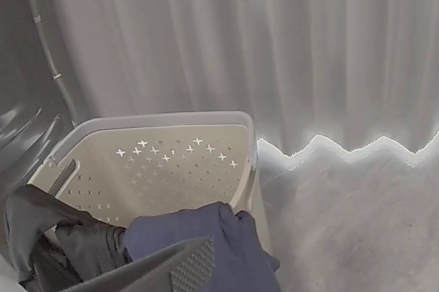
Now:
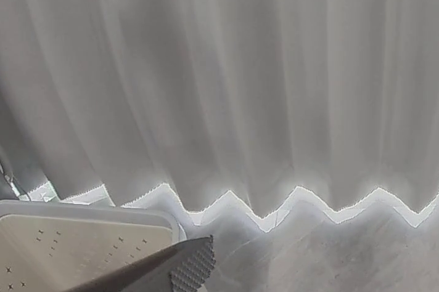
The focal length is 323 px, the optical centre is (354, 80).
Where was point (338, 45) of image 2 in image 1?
[354, 13]
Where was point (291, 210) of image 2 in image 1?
[313, 153]
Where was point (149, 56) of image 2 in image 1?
[212, 20]
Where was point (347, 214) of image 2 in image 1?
[358, 154]
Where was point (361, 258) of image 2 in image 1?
[370, 185]
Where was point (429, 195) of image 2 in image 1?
[424, 140]
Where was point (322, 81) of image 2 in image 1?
[341, 41]
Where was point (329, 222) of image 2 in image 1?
[343, 161]
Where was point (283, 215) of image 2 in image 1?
[306, 156]
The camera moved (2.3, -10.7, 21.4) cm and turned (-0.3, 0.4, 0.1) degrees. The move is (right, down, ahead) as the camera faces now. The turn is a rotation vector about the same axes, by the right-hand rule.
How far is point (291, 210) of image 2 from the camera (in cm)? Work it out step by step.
Match in image 1: (313, 153)
Lens distortion: too large to triangulate
Estimated depth ≈ 78.3 cm
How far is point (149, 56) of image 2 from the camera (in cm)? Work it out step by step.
Match in image 1: (212, 20)
Lens distortion: too large to triangulate
Estimated depth ≈ 54.0 cm
